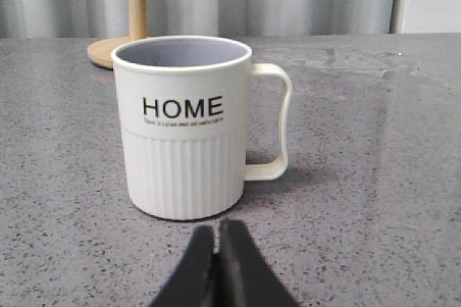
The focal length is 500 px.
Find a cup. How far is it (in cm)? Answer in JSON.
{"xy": [182, 85], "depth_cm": 26.5}
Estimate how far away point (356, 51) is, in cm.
68.2
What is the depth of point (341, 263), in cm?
26.6
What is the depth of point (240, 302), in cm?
7.8
